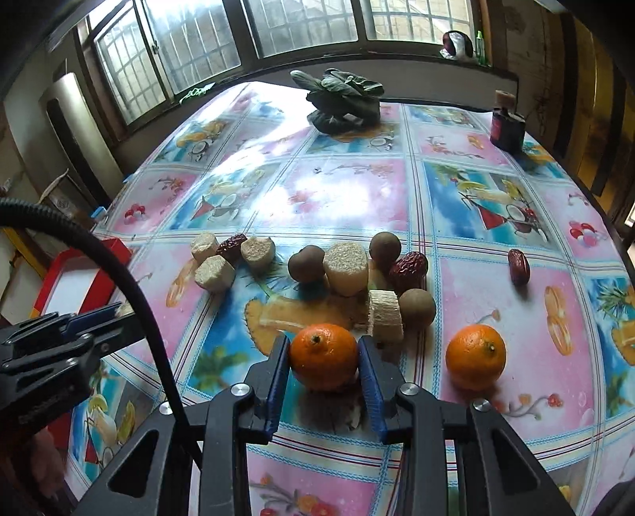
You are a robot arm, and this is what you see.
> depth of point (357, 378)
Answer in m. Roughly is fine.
0.13 metres
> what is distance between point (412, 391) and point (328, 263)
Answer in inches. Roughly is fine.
3 inches
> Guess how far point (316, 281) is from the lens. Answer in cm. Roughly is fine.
17 centimetres
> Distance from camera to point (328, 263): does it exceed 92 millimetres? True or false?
true
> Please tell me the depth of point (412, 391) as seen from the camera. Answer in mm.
75 millimetres
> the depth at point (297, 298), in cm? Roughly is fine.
16 centimetres
